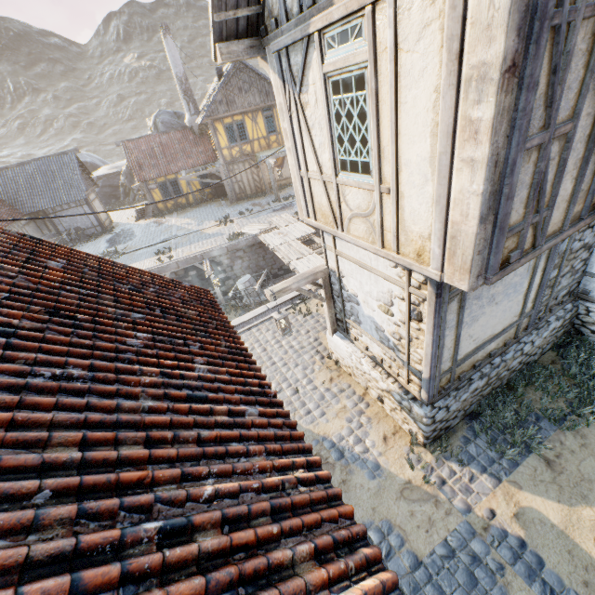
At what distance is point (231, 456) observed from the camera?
9.00ft

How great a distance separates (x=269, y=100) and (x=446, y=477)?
2413 cm

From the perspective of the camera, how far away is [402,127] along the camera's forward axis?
10.9 feet

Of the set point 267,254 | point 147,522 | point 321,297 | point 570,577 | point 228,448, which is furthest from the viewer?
point 267,254

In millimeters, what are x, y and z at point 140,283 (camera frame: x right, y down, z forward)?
(-2806, -258, 5328)

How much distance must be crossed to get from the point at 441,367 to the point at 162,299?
499 cm

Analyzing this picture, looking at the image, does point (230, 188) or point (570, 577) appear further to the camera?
point (230, 188)

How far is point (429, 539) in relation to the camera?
4.85 m

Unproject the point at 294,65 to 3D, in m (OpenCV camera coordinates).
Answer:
(-0.05, -3.51, 4.50)

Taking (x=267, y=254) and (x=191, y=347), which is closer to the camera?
(x=191, y=347)

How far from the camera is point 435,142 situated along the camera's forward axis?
3.06 m

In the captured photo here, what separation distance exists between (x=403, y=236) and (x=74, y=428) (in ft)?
13.3

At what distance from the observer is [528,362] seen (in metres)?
6.88

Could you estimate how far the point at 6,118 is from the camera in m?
72.1

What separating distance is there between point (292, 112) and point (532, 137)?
3641 mm

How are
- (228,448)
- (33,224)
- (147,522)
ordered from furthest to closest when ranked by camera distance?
(33,224)
(228,448)
(147,522)

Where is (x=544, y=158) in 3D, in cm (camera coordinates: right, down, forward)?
(248, -140, 299)

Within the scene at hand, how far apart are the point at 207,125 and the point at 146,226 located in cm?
900

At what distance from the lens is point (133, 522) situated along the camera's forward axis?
1892 mm

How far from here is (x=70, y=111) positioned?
71750 mm

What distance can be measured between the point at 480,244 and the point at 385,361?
12.3 feet

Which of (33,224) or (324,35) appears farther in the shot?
(33,224)

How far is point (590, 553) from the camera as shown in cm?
436
